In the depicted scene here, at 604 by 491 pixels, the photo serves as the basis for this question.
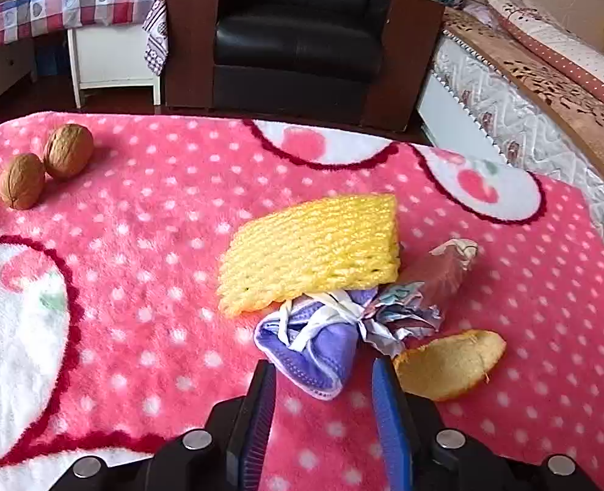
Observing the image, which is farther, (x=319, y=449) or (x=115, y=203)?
(x=115, y=203)

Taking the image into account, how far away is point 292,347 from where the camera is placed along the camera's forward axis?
141mm

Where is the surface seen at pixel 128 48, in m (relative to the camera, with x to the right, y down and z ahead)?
(-0.634, -0.722, 1.128)

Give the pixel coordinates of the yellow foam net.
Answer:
[309,255]

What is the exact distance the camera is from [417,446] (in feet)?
0.24

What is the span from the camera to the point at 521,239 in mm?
236

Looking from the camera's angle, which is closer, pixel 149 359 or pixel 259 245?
pixel 149 359

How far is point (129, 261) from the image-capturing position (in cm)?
17.7

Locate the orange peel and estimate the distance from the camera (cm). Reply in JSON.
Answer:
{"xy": [449, 362], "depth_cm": 15.3}

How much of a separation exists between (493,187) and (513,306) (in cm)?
11.1

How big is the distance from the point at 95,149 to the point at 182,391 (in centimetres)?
18.7

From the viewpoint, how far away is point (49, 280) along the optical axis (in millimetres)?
160

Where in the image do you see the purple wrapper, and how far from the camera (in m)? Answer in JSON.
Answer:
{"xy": [306, 353], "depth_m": 0.138}

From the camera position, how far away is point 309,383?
135 mm

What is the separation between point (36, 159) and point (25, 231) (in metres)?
0.05

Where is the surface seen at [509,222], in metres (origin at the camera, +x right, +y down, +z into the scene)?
(0.150, -0.019, 0.245)

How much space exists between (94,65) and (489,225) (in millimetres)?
1496

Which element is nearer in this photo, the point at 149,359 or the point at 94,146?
the point at 149,359

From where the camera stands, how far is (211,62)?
1.15m

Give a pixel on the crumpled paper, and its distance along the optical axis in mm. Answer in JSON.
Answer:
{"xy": [400, 313], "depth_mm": 155}

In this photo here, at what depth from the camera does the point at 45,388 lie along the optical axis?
123 mm
